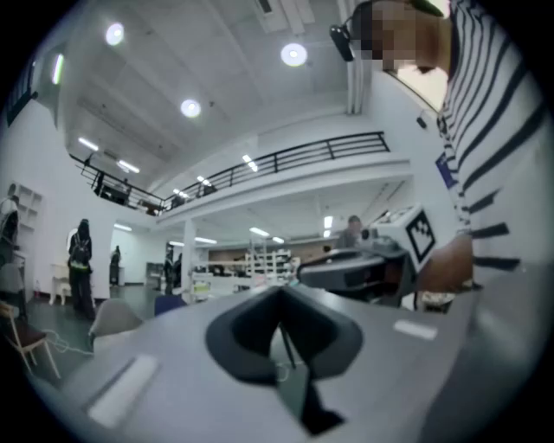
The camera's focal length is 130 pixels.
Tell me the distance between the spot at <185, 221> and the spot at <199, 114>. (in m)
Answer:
3.71
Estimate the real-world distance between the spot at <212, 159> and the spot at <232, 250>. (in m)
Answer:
4.59
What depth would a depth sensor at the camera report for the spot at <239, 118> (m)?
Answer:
3.85
